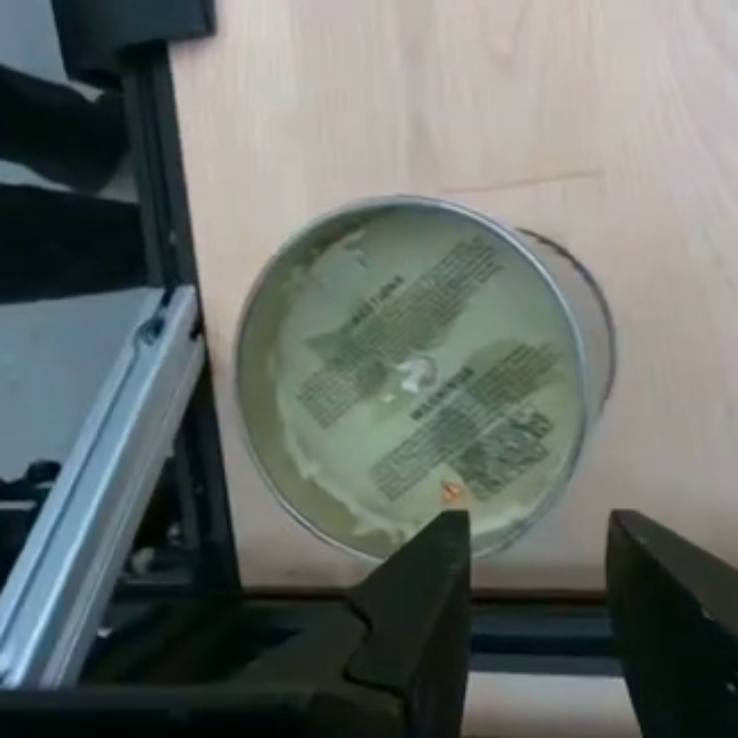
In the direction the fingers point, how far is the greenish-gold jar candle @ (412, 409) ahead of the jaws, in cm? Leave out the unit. 5.5
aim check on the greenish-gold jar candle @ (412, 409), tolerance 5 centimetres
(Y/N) Y.
